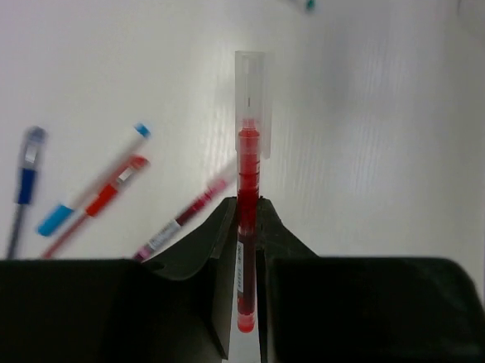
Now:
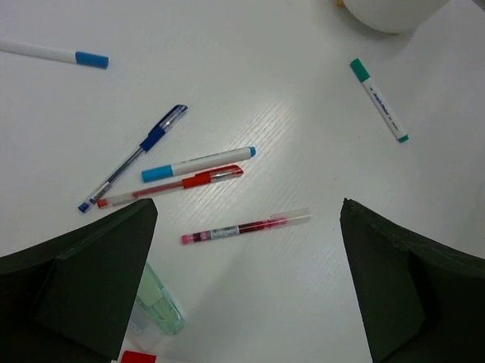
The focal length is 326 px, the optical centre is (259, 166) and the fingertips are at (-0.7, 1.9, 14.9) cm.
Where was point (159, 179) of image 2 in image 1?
[60, 223]
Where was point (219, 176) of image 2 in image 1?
[125, 179]
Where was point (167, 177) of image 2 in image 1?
[68, 216]
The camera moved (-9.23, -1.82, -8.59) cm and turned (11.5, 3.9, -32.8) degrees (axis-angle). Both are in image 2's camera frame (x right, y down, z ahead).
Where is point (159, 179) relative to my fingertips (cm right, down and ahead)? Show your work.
Match in image 1: (60, 223)
Lens distortion: small
Without the rotation = (60, 223) rotated by (-11.5, -3.9, 32.8) degrees = (7, 159)
Parallax in x = 7 - 159 = -152 px
Pixels from centre = 7 - 259 = -252 px
Depth = (focal length × move right - pixels from centre × move ahead) / parallax = (326 × (-9.23) - (-252) × (-8.59)) / (-152) = (-3008.98 - 2164.68) / (-152) = -5173.66 / (-152) = 34.0 cm
Right of the camera = (x - centre x) × depth / focal length = (159 - 259) × 34.0 / 326 = -10.4 cm
Down from the camera = (y - centre y) × depth / focal length = (179 - 166) × 34.0 / 326 = 1.4 cm
Offset = (right, down, depth) - fingertips = (-10.4, 1.4, 34.0) - (-0.7, 1.9, 14.9) = (-9.7, -0.5, 19.1) cm
Between the fingers? no
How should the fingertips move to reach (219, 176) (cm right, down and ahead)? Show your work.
Match in image 1: (125, 179)
Lens distortion: small
Without the rotation = (125, 179) rotated by (-11.5, -3.9, 32.8) degrees = (95, 159)
Parallax in x = 95 - 219 = -124 px
Pixels from centre = 95 - 259 = -164 px
Depth = (focal length × move right - pixels from centre × move ahead) / parallax = (326 × (-9.23) - (-164) × (-8.59)) / (-124) = (-3008.98 - 1408.76) / (-124) = -4417.74 / (-124) = 35.6 cm
Right of the camera = (x - centre x) × depth / focal length = (219 - 259) × 35.6 / 326 = -4.4 cm
Down from the camera = (y - centre y) × depth / focal length = (176 - 166) × 35.6 / 326 = 1.1 cm
Offset = (right, down, depth) - fingertips = (-4.4, 1.1, 35.6) - (-0.7, 1.9, 14.9) = (-3.7, -0.8, 20.7) cm
Between the fingers? no
